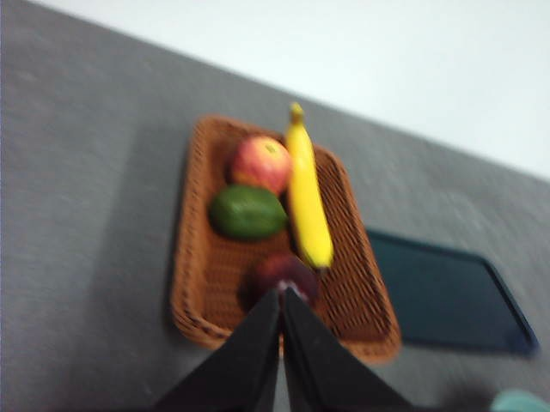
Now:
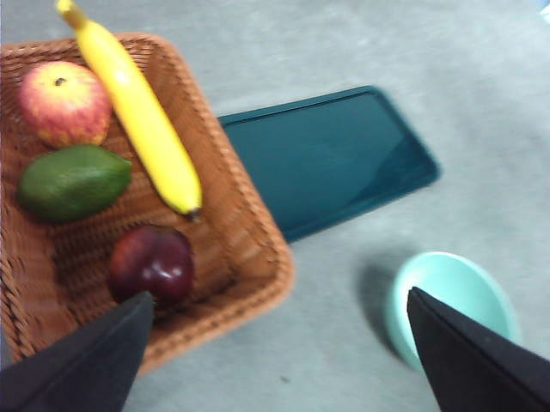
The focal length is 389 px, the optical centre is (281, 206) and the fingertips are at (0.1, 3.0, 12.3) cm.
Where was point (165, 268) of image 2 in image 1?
[297, 289]
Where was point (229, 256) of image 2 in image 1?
[334, 318]
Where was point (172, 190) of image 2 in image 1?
[312, 245]
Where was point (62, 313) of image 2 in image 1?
[201, 298]
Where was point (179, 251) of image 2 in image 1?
[311, 283]
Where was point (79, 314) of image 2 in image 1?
[208, 305]
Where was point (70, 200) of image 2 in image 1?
[244, 218]
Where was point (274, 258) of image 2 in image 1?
[384, 325]
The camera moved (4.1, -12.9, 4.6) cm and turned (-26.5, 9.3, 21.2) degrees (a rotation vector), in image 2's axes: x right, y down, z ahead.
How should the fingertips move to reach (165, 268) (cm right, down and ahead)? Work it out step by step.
Match in image 1: (297, 289)
Lens distortion: small
Corrected for the turn = (297, 289) rotated by (26.5, -9.3, -21.2) degrees = (229, 110)
Disparity in y = 110 − 268 = -158 px
Pixels from centre = 110 − 206 = -96 px
Depth = (focal length × move down − pixels from centre × move ahead) ÷ disparity = (389 × (-12.9) − (-96) × 4.6) ÷ (-158) = (-5018.1 − (-441.6)) ÷ (-158) = -4576.5 ÷ (-158) = 29.0 cm
Right of the camera = (x − centre x) × depth ÷ focal length = (165 − 281) × 29.0 ÷ 389 = -8.6 cm
Down from the camera = (y − centre y) × depth ÷ focal length = (268 − 206) × 29.0 ÷ 389 = 4.6 cm
From the fingertips = (right, down, depth) − fingertips = (-8.6, 4.6, 29.0) − (0.1, 3.0, 12.3) = (-8.7, 1.6, 16.7) cm
If I closed now, would that point be between the fingertips? no
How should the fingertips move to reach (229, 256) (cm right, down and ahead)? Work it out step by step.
Match in image 1: (334, 318)
Lens distortion: small
Corrected for the turn = (334, 318) rotated by (26.5, -9.3, -21.2) degrees = (273, 123)
Disparity in y = 123 − 256 = -133 px
Pixels from centre = 123 − 206 = -83 px
Depth = (focal length × move down − pixels from centre × move ahead) ÷ disparity = (389 × (-12.9) − (-83) × 4.6) ÷ (-133) = (-5018.1 − (-381.8)) ÷ (-133) = -4636.3 ÷ (-133) = 34.9 cm
Right of the camera = (x − centre x) × depth ÷ focal length = (229 − 281) × 34.9 ÷ 389 = -4.7 cm
Down from the camera = (y − centre y) × depth ÷ focal length = (256 − 206) × 34.9 ÷ 389 = 4.5 cm
From the fingertips = (right, down, depth) − fingertips = (-4.7, 4.5, 34.9) − (0.1, 3.0, 12.3) = (-4.8, 1.5, 22.6) cm
If I closed now, would that point be between the fingertips? no
